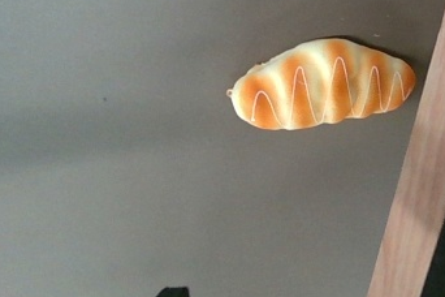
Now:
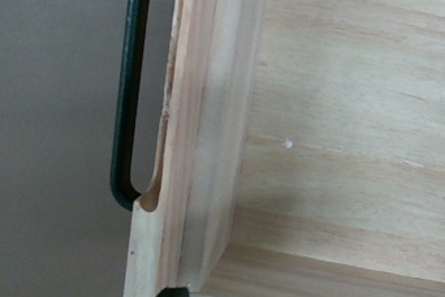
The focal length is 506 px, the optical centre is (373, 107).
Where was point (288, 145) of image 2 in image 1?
out of view
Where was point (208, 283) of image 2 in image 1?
out of view
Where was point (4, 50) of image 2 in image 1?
out of view
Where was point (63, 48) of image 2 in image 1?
out of view
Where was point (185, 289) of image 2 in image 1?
on the gripper
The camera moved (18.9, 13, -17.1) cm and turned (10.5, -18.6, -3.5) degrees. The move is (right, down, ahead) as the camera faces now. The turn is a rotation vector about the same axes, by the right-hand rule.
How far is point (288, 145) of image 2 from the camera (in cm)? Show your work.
In image 1: out of view, so can't triangulate
Depth ≈ 35.5 cm
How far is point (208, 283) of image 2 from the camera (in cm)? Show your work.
In image 1: out of view, so can't triangulate
Depth ≈ 31.6 cm
